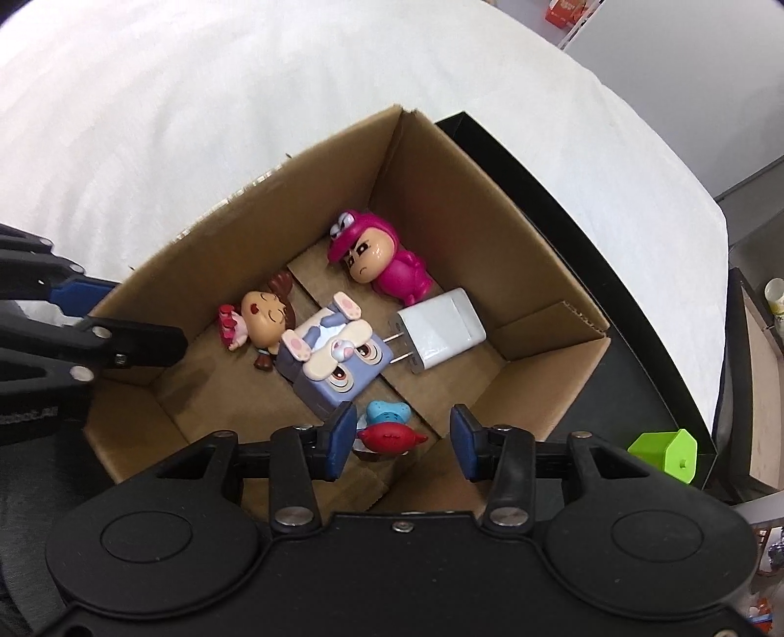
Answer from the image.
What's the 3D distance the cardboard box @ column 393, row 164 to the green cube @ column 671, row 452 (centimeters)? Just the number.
30
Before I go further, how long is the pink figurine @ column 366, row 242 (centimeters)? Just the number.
7
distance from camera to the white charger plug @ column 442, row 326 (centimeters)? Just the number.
21
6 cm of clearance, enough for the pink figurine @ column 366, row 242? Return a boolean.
true
